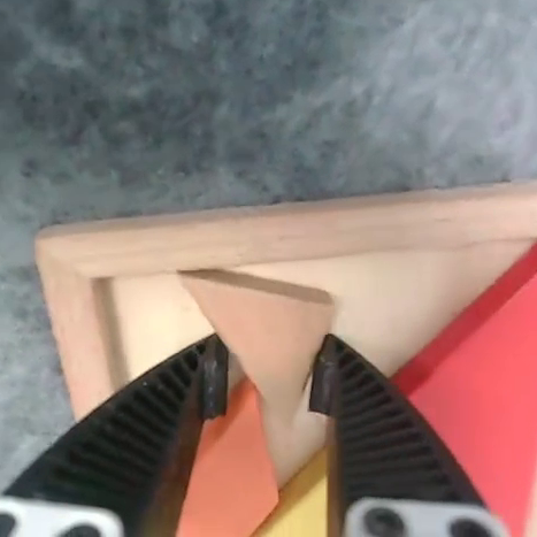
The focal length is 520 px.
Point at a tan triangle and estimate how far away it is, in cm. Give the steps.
Position in the image: (273, 323)
Opposite edges: (230, 349), (319, 289)
Size in pixels = √((319 - 230)² + (349 - 289)²) = 107 px
Actual size ≈ 2.3 cm
Depth = focal length × actual size / size in pixels = 520 × 2.3 / 107 = 11.2 cm
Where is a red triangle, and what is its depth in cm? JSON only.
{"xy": [480, 382], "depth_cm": 12.1}
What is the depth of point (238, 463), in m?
0.123
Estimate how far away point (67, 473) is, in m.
0.079
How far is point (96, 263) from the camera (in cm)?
10.2
